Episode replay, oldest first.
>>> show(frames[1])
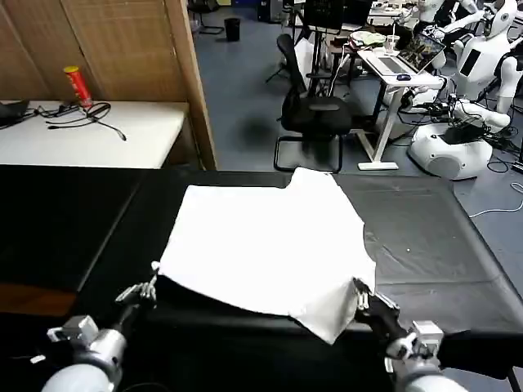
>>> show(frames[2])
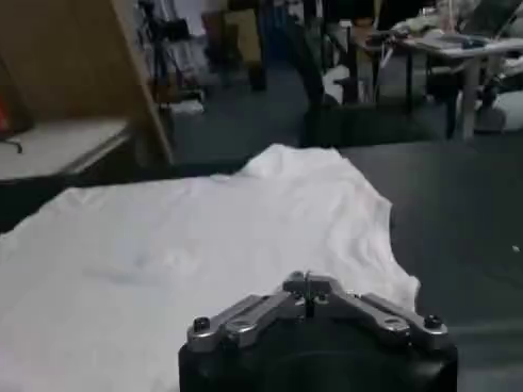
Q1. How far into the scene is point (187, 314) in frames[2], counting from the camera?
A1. 36.3 cm

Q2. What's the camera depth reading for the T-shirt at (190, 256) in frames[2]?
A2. 45.9 cm

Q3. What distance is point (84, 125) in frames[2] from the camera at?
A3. 136.1 cm

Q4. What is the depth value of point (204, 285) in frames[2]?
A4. 40.1 cm

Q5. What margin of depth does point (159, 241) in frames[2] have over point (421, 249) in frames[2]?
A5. 10.8 cm

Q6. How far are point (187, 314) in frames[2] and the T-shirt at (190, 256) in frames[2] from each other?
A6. 10.6 cm

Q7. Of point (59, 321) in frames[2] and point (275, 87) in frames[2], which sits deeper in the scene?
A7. point (275, 87) in frames[2]

